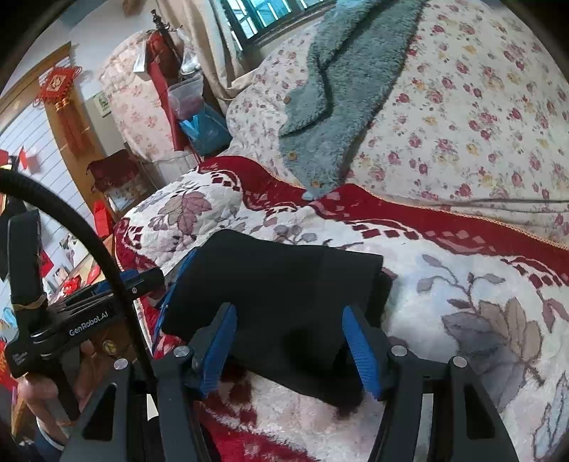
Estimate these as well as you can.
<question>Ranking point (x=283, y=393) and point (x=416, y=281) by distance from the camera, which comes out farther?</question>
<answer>Point (x=416, y=281)</answer>
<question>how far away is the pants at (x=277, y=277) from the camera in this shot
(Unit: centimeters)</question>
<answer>19.8 cm</answer>
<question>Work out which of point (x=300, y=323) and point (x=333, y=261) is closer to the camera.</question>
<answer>Point (x=300, y=323)</answer>
